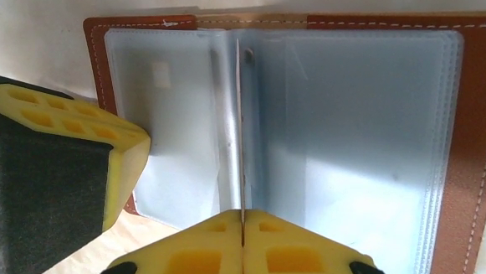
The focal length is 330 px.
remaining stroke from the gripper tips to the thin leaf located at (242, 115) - 1.6 inches
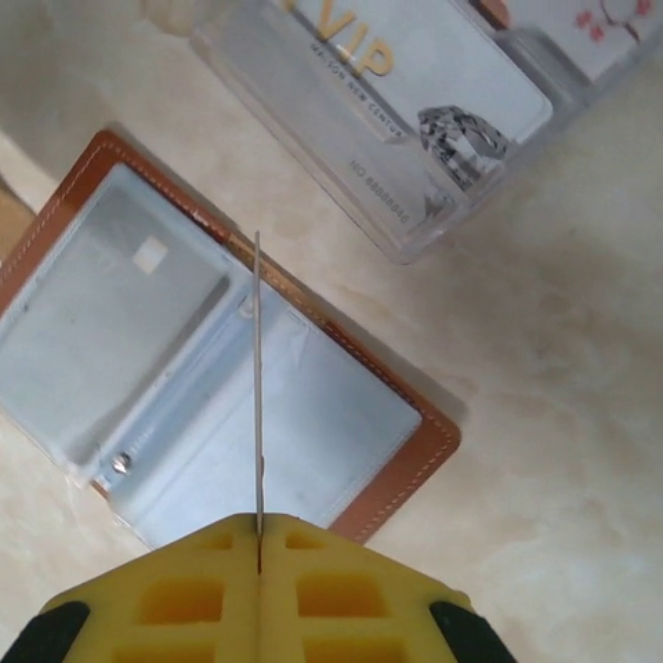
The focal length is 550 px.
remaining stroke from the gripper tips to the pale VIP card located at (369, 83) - 3.8 inches
